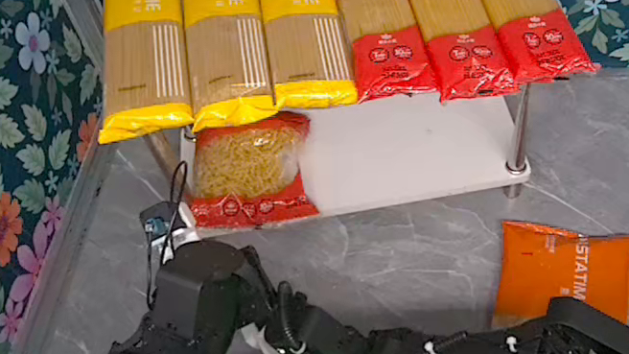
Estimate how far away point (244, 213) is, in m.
0.939
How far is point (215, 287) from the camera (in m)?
0.570
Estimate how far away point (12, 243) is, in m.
0.996
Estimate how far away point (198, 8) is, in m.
0.801
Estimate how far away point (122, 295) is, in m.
0.975
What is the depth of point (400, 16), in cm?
76.8
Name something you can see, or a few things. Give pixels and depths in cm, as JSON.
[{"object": "white two-tier shelf", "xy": [361, 157], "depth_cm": 102.4}]
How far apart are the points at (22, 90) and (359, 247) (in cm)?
53.4
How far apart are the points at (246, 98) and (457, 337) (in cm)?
31.2
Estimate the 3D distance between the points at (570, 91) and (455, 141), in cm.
27.1
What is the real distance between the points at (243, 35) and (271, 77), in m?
0.068
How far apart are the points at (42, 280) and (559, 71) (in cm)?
82.0
